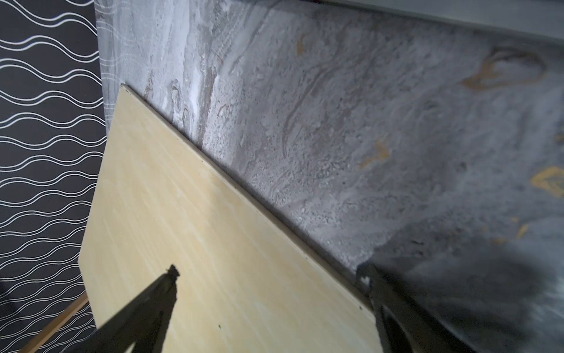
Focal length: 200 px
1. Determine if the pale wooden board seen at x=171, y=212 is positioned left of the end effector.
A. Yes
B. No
A. Yes
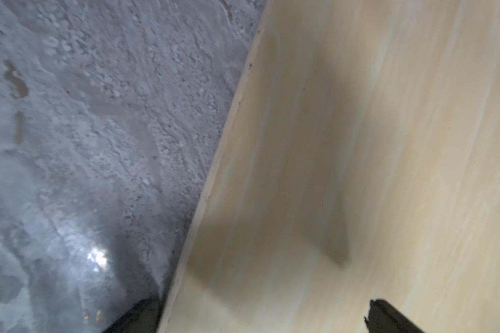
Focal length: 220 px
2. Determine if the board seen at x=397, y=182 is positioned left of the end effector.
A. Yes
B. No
B. No
